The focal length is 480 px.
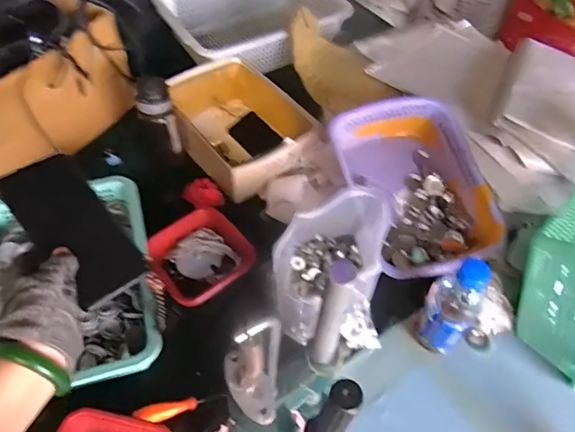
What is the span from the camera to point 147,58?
1.341 meters

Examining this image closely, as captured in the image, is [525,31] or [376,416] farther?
[525,31]

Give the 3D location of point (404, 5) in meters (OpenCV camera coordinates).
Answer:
(0.542, -0.975, 2.238)

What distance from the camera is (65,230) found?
20.51 inches

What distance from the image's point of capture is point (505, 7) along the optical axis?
203.5 centimetres

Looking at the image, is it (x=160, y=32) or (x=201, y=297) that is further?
(x=160, y=32)

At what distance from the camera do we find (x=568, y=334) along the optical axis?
0.722 m

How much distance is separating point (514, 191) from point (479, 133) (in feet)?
0.416

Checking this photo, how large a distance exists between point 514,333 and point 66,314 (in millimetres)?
698

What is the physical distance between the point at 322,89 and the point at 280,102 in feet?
0.333

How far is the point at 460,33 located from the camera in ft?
3.842

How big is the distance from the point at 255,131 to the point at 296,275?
432 mm

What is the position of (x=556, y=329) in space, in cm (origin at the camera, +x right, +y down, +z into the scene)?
(40.5, 17.1, 72.7)

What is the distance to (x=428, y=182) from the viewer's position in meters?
0.934

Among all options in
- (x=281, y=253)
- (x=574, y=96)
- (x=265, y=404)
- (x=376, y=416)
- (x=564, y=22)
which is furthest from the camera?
(x=564, y=22)

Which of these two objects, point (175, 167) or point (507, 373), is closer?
point (507, 373)

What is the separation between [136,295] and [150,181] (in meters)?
0.343

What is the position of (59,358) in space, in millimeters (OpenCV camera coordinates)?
(-183, 114, 388)

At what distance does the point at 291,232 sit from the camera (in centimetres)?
64.5

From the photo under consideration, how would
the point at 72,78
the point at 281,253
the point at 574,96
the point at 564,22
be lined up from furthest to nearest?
the point at 564,22 → the point at 574,96 → the point at 72,78 → the point at 281,253

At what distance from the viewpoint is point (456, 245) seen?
2.771ft

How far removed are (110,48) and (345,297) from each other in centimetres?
69.4

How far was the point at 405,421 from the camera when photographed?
28.31 inches
